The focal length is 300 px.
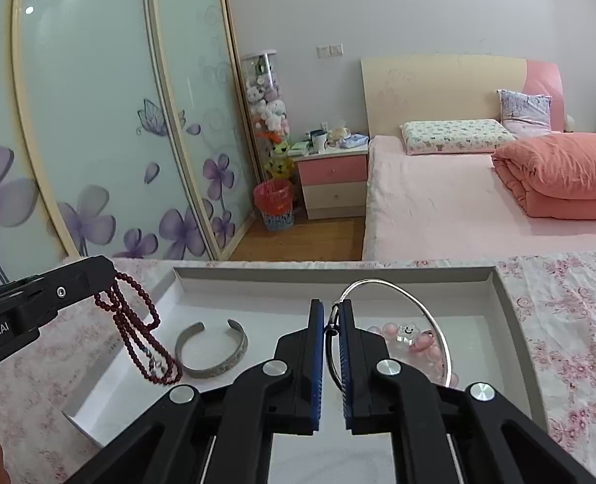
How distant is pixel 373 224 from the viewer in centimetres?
101.7

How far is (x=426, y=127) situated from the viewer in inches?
62.48

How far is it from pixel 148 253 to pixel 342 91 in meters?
1.591

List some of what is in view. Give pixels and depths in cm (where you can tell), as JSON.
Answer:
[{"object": "dark red bead necklace", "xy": [139, 331]}, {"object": "thin silver hoop bangle", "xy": [423, 307]}, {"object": "silver cuff", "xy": [212, 351], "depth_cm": 24.7}, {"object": "white tray", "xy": [511, 302], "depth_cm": 17.9}]

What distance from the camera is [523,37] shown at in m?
1.279

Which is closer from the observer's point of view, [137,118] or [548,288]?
[548,288]

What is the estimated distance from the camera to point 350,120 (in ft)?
6.490

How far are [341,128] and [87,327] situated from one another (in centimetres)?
190.4

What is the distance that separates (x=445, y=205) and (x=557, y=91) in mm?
1573

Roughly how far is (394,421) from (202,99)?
73.15 inches

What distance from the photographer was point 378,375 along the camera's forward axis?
7.3 centimetres

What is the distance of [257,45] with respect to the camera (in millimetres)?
1829

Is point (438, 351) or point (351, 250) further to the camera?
point (351, 250)

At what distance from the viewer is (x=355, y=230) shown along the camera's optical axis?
6.038ft

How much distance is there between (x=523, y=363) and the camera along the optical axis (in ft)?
0.464

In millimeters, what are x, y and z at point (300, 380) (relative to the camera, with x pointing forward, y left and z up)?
(77, 0, -38)

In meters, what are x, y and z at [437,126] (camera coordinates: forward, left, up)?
(1.578, -0.823, 0.697)
